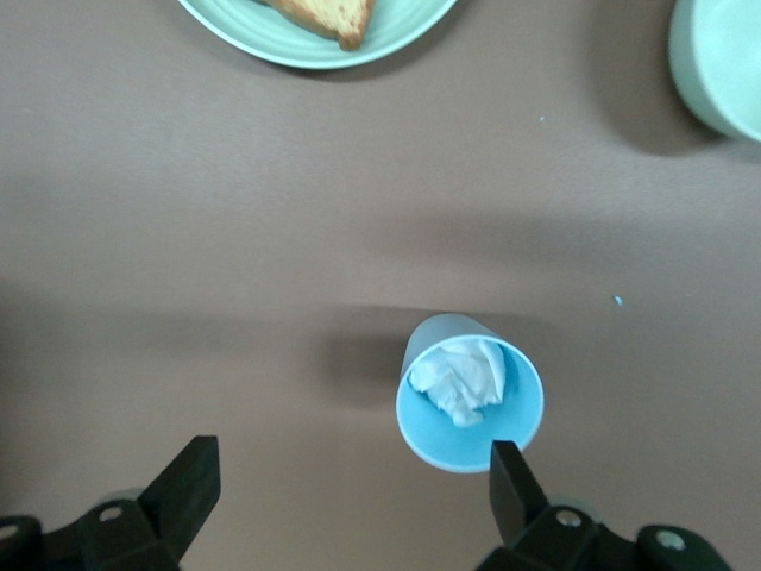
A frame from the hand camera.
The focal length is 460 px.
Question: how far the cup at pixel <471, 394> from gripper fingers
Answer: ~13.6cm

